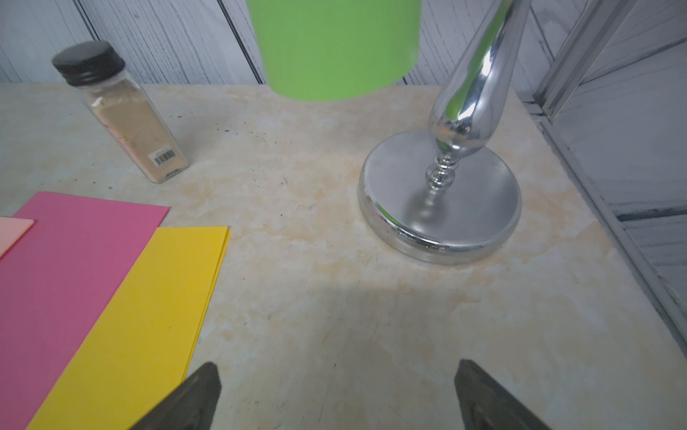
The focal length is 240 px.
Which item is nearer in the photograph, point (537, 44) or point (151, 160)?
point (151, 160)

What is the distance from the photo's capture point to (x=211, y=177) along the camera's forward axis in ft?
0.845

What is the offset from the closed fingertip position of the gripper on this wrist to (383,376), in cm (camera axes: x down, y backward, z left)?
(4.1, -6.6, -2.9)

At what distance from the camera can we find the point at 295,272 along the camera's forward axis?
7.89 inches

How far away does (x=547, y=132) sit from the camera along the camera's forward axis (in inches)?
12.19

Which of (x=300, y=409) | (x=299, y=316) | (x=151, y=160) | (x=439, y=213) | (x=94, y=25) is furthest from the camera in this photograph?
(x=94, y=25)

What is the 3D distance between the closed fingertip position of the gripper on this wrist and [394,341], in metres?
0.089

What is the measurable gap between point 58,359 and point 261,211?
0.168 m

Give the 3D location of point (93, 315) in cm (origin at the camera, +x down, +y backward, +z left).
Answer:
(6.0, -18.1, 18.6)

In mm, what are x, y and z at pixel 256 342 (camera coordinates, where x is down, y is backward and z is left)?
(75, -172, 59)

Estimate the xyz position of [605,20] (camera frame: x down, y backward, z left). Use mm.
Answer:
(-218, -271, -298)

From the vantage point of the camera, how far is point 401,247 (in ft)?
0.652

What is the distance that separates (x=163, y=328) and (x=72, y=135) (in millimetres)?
292

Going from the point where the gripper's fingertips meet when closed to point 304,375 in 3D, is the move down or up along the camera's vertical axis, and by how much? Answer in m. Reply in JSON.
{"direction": "down", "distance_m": 0.041}

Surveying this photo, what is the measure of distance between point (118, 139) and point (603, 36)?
510 mm

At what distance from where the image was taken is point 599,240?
0.704ft

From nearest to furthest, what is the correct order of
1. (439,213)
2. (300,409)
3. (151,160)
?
(300,409) → (439,213) → (151,160)

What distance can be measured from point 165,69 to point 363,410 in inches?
18.93

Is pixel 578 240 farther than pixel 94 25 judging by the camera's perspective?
No

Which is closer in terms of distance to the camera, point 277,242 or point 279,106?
point 277,242

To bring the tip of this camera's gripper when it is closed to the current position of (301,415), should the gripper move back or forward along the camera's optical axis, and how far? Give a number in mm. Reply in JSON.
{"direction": "forward", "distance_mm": 55}

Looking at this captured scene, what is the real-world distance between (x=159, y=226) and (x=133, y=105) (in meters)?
0.097

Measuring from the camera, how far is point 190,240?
0.216 metres

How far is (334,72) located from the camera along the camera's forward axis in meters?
0.091

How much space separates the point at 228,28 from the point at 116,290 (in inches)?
12.97

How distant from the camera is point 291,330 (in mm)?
176

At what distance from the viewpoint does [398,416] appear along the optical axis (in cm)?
14.9
